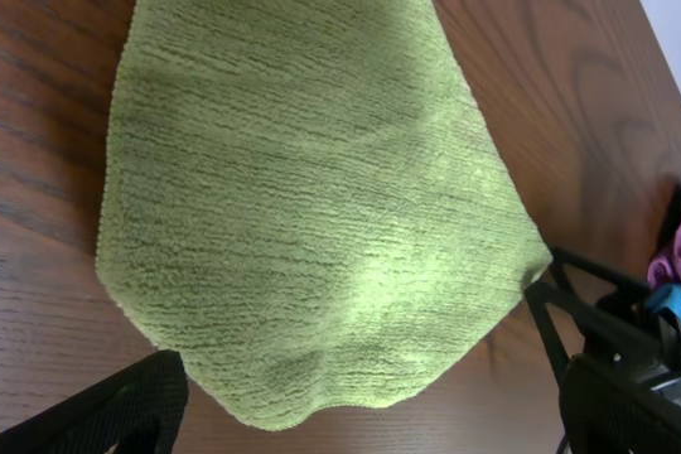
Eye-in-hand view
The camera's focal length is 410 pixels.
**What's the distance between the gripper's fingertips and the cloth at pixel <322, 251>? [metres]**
0.100 m.

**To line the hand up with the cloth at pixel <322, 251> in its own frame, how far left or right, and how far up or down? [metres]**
0.021 m to the left, then 0.021 m down.

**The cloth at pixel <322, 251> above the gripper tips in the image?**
Yes.

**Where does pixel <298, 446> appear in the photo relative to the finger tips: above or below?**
Below.

